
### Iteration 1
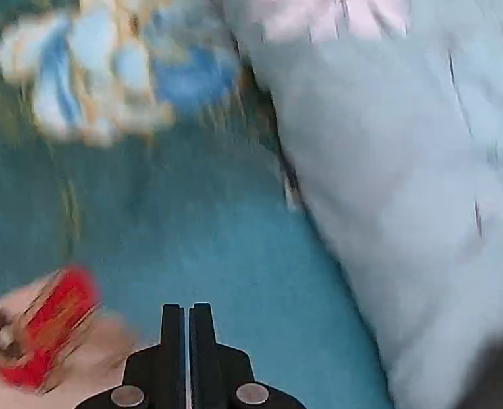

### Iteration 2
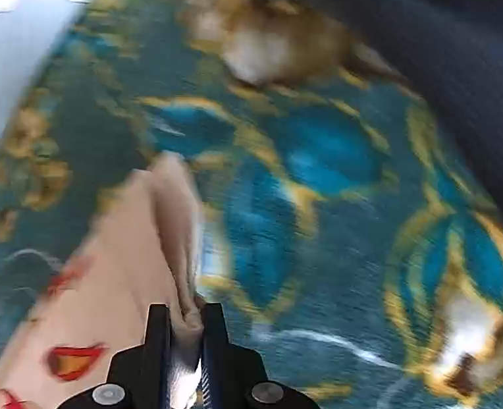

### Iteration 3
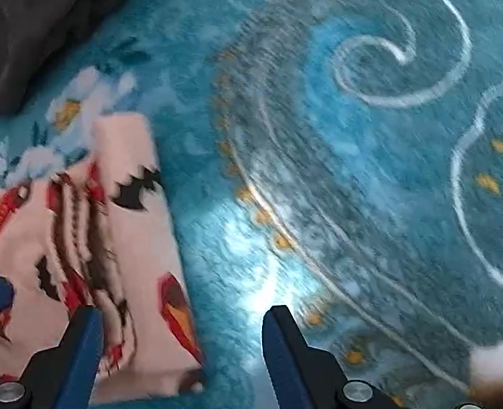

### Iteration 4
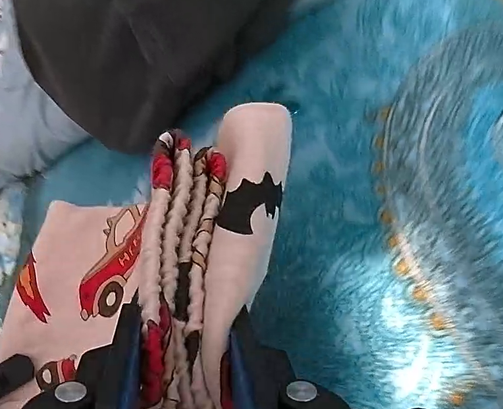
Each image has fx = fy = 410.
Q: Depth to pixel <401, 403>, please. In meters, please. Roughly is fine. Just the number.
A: 0.17
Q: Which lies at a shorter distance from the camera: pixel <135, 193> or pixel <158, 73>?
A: pixel <158, 73>
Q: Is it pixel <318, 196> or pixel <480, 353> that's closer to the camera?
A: pixel <480, 353>
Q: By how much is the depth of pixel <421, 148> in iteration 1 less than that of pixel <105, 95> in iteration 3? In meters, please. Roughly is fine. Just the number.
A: 0.05
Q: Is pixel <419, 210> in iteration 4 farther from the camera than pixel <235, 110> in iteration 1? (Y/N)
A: N.
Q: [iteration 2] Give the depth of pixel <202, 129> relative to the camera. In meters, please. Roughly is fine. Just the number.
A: 0.17
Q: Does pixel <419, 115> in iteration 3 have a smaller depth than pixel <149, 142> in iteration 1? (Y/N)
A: Y.
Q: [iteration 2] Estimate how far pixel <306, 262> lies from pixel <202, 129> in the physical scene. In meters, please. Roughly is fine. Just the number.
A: 0.07
